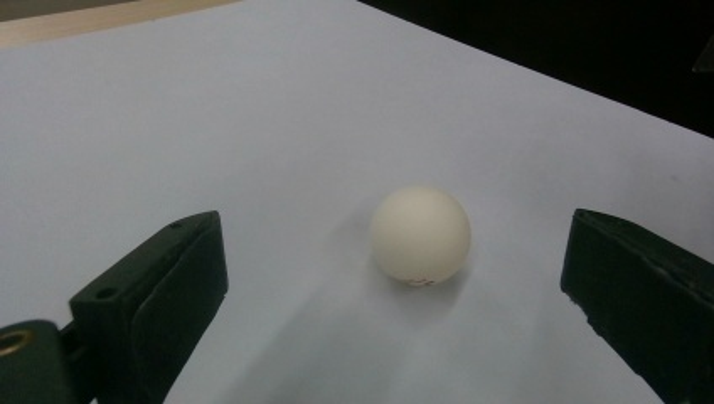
Q1. Teleop here, how wide is the ball at (420, 233) so I can set the jaws, in cm? Number only.
A1. 3.9

Q2. Please tell me the depth of the ball at (420, 233) as seen from the camera. Report lengths in cm. Number only.
A2. 13.2

